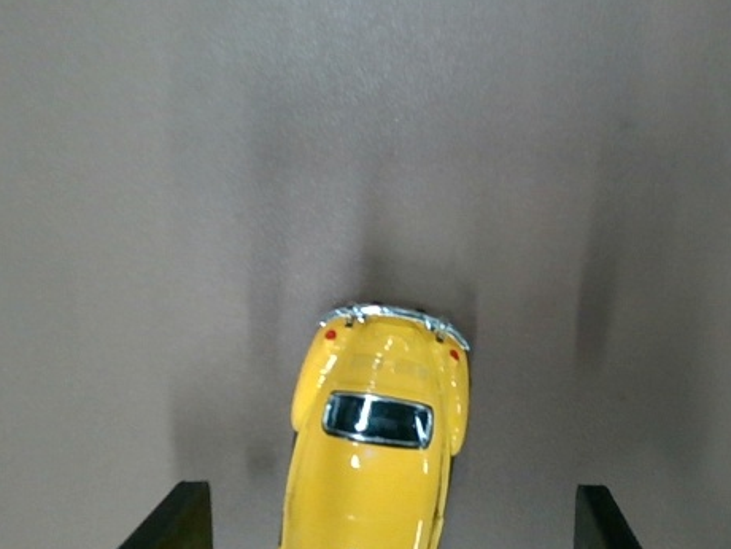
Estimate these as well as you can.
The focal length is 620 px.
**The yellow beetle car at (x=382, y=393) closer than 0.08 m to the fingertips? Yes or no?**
Yes

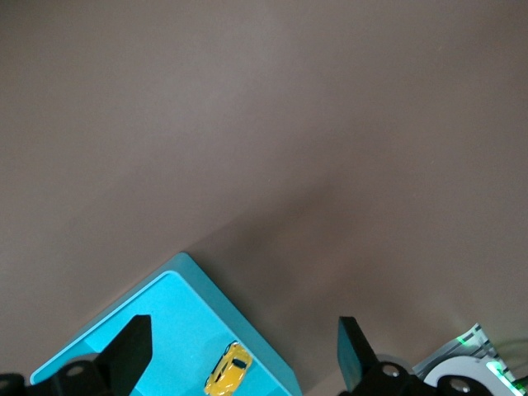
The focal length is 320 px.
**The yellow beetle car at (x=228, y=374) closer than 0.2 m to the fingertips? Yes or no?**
No

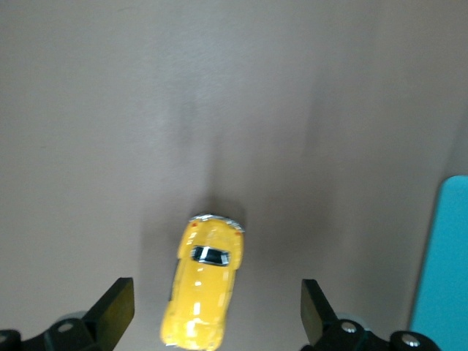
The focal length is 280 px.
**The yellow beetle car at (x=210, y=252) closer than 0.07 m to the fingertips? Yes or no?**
Yes

